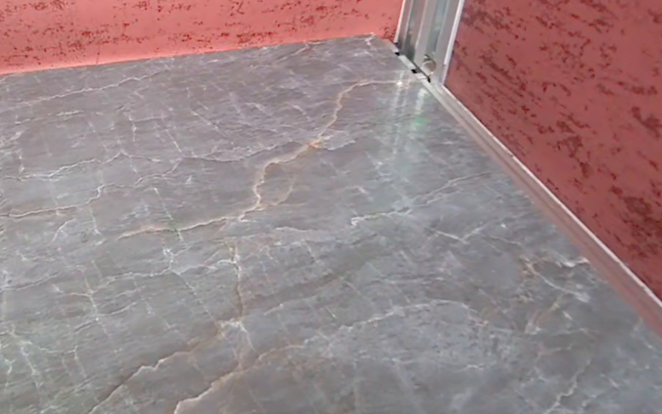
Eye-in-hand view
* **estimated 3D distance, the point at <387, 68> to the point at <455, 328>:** 0.219 meters.
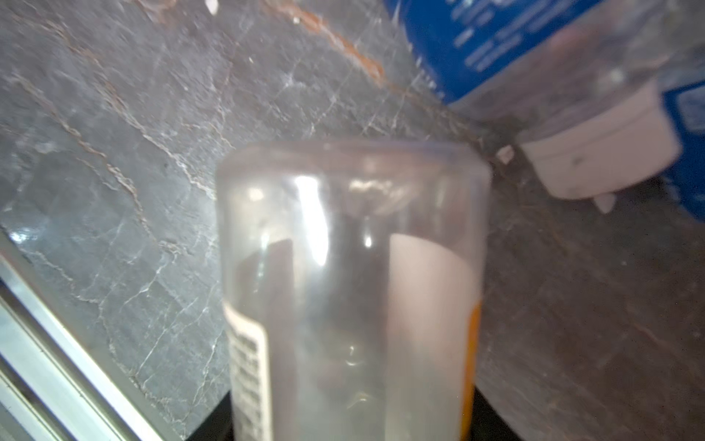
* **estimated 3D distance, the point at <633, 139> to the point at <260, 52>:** 0.131 meters.
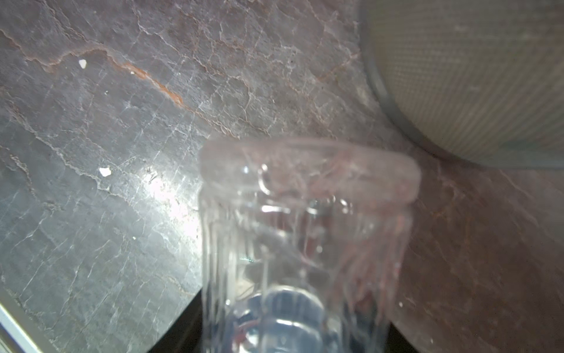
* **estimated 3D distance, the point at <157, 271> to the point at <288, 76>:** 0.177 meters.
